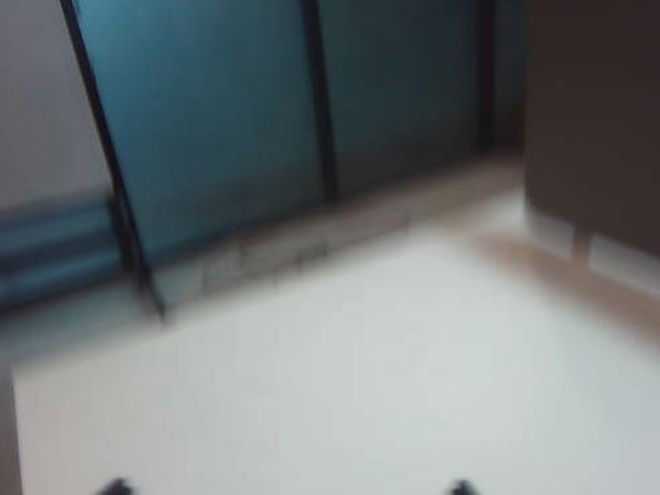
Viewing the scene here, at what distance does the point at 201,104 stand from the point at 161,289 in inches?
31.39

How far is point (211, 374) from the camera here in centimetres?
67.3

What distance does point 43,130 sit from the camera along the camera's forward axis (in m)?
1.977

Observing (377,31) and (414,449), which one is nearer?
(414,449)

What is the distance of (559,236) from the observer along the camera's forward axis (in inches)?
34.29

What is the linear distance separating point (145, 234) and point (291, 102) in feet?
2.859

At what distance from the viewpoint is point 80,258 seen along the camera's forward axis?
236.5 centimetres

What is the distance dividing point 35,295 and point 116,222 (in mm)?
404

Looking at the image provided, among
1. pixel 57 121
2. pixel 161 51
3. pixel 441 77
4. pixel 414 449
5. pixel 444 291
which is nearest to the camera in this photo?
pixel 414 449

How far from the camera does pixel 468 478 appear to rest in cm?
49.4

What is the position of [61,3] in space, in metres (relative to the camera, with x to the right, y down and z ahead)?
(-0.810, -0.738, 1.891)

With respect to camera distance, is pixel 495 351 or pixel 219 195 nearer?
pixel 495 351

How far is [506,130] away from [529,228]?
2613 millimetres

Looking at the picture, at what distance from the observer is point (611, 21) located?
2.178 feet

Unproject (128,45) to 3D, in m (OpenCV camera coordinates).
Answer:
(-0.770, -0.771, 2.376)

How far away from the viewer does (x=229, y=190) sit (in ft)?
9.067

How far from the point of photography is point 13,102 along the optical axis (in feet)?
6.285

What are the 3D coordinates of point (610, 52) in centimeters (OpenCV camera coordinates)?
(31.3, -21.8, 67.5)

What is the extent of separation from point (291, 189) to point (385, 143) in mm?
562

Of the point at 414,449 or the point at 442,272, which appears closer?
the point at 414,449

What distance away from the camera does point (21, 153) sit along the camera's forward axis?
6.467 ft

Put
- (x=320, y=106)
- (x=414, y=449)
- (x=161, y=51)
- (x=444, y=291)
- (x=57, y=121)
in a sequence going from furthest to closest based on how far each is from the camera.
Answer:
(x=320, y=106) → (x=161, y=51) → (x=57, y=121) → (x=444, y=291) → (x=414, y=449)

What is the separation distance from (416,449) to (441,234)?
0.461 meters
